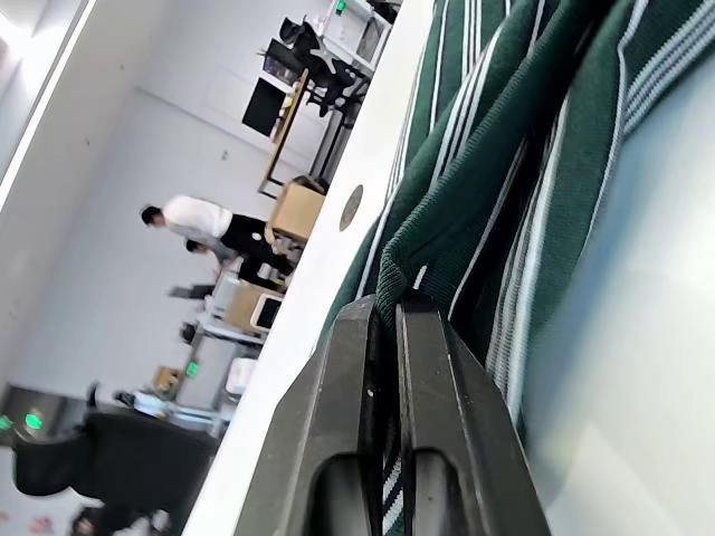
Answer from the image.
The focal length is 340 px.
What distance separates the point at (474, 375) from the camera?
(A) 2.5 inches (B) 4.3 inches

(A)

Verify: the point at (458, 360) has smaller depth from the camera than the point at (531, 66).
(A) No (B) Yes

(B)

Let me check the distance from the point at (531, 66) to the point at (474, 375).
(A) 0.7 inches (B) 0.3 inches (C) 1.6 inches (D) 3.5 inches

(D)

How far is the point at (356, 379) from me, looking through this camera?
(A) 1.5 inches (B) 2.5 inches

(B)

Is the point at (351, 345) further away from the camera than the point at (441, 164)?
(A) Yes (B) No

(B)

Depth estimate for the point at (693, 190), please.
(A) 2.0 inches (B) 0.5 inches (C) 3.7 inches (D) 1.0 inches

(C)

